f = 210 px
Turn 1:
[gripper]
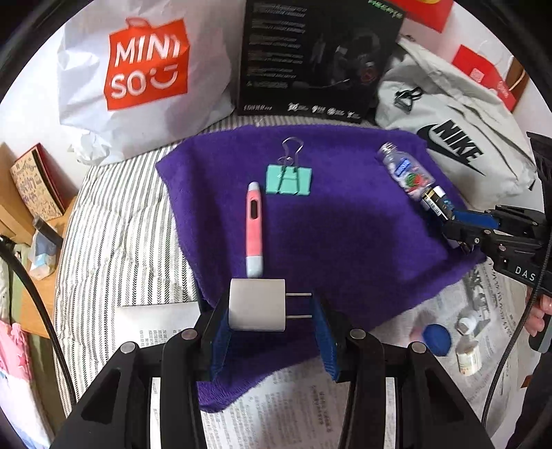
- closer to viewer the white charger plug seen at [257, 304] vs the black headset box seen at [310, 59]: The white charger plug.
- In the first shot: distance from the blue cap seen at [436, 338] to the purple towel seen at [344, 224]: 0.138 meters.
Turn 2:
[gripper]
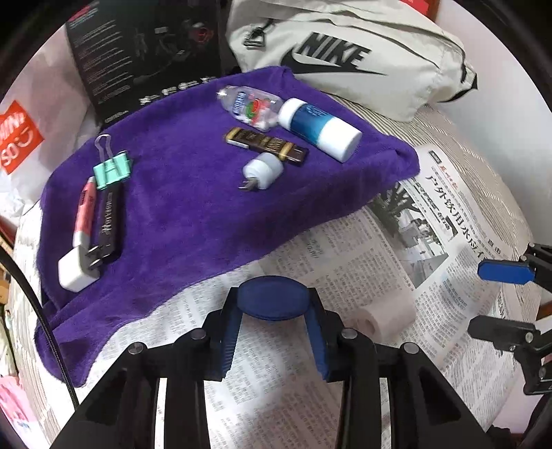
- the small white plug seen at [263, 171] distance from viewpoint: 0.151 meters.
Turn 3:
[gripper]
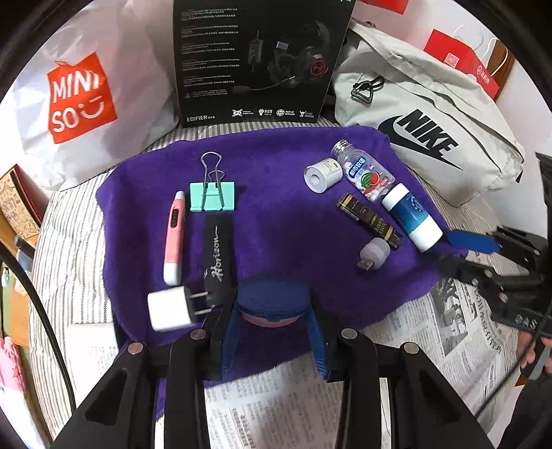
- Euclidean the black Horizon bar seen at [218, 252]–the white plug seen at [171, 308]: 0.057 meters.
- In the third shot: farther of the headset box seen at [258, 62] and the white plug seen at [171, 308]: The headset box.
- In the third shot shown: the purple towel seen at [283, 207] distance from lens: 0.204 meters.
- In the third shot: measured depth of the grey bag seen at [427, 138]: 0.220 meters.
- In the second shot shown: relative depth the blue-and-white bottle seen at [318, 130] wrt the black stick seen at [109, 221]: 0.027 meters.
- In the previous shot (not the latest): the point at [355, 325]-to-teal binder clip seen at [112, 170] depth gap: 0.037 meters.
